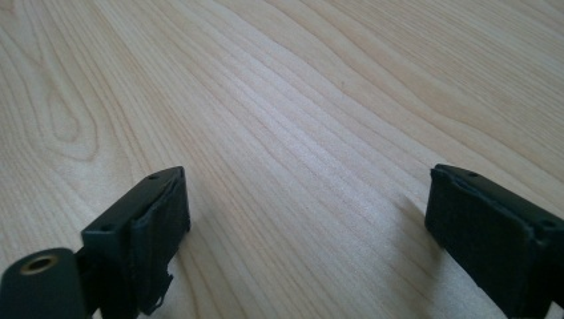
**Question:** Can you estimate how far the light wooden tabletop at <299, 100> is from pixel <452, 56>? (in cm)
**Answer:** Just about 8.2 cm.

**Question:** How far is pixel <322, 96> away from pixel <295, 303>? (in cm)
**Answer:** About 8.4 cm apart.

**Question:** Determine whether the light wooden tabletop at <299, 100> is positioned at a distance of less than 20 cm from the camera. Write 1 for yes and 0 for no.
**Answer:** 1

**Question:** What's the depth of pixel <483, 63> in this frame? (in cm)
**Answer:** About 14.0 cm.

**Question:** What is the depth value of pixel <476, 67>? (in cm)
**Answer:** Pixel <476, 67> sits about 13.9 cm away.

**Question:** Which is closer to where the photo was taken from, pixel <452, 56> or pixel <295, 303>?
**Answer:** Pixel <295, 303> is closest.

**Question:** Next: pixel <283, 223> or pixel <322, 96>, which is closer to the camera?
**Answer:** Going with pixel <283, 223>.

